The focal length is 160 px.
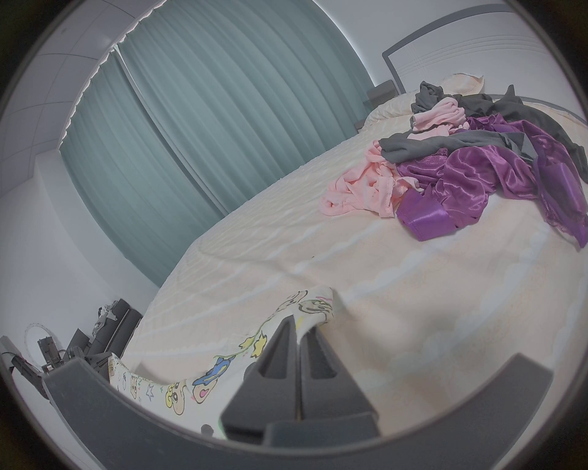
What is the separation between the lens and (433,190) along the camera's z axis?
15.4cm

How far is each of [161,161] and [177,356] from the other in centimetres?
160.1

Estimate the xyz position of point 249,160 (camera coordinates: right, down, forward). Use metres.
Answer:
(-0.367, -0.620, 1.210)

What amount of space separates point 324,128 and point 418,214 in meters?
1.347

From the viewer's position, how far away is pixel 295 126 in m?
1.125

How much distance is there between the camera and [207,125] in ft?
3.355

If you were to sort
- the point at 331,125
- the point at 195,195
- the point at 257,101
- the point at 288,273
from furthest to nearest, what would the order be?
the point at 195,195, the point at 331,125, the point at 257,101, the point at 288,273

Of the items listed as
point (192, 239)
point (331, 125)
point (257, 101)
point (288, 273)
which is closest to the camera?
point (288, 273)

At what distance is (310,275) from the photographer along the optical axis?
7.84 inches

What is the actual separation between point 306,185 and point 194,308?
1.615 ft

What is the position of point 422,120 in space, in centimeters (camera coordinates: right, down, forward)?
(24.7, -22.1, 21.0)

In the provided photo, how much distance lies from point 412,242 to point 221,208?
146.6 cm

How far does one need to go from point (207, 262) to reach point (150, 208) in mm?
1475

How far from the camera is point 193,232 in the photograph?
4.887 feet

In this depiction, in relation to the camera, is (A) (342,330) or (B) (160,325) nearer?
(A) (342,330)

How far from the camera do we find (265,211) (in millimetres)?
563

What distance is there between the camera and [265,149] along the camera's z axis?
1.187 m

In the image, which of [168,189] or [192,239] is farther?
[192,239]

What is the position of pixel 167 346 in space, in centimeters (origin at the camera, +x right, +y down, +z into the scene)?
(-27.2, 23.9, 24.0)

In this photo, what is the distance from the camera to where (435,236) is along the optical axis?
129 millimetres

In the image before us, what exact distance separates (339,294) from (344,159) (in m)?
0.531

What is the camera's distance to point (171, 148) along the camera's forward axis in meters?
1.053

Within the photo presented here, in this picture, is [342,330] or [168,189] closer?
[342,330]
